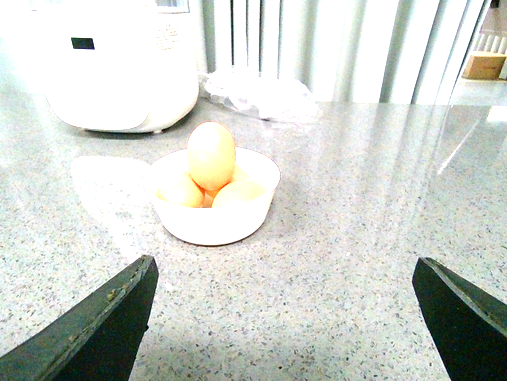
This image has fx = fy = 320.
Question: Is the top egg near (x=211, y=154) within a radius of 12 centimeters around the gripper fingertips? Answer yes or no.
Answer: No.

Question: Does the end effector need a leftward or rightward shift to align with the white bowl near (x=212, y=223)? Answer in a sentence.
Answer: In the photo, the white bowl near (x=212, y=223) is found to the left of the gripper.

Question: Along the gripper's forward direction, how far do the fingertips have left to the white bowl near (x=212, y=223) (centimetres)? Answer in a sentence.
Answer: Along the gripper's pointing direction, the white bowl near (x=212, y=223) lies ahead of the fingertips by 12.3 centimeters.

